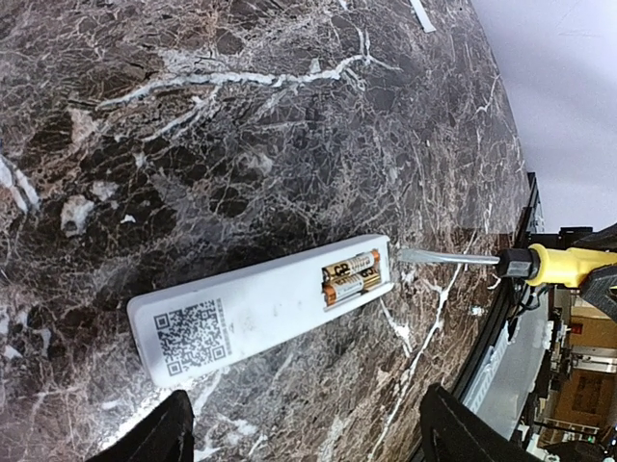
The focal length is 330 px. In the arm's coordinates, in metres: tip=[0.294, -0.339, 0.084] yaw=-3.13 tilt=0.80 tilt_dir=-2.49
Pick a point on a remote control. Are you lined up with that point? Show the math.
Remote control: pixel (261, 312)
Where the gripper would land if lowered vertically: (233, 364)
Offset right in the image ≈ 0.014 m
Offset up in the image ≈ 0.021 m
Image right, in the arm's axes = (cos(yaw), sin(yaw)) = (cos(-3.13), sin(-3.13)) = (-1.000, -0.012)
Image up, in the arm's axes = (-sin(yaw), cos(yaw)) = (0.012, -1.000)
Move = offset right × image right + offset up × image up = 0.014 × (-1.000, -0.012) + 0.021 × (0.012, -1.000) = (-0.014, -0.021) m
New position = tip + move = (0.294, -0.339) + (-0.014, -0.021) = (0.280, -0.360) m
Length of the move = √((-0.014)² + (-0.021)²) = 0.025 m
Lined up (within 0.02 m)? 0.025 ≥ 0.02, so no
